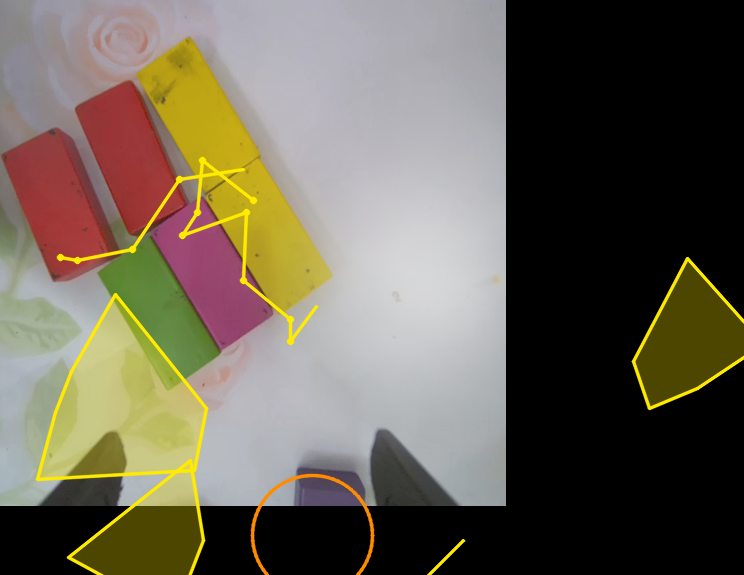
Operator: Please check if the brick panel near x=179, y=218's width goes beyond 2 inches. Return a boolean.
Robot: false
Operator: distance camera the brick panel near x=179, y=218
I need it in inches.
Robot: 6.1 inches or so.
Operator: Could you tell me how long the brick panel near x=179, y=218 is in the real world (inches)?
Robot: It's 2.3 inches long.
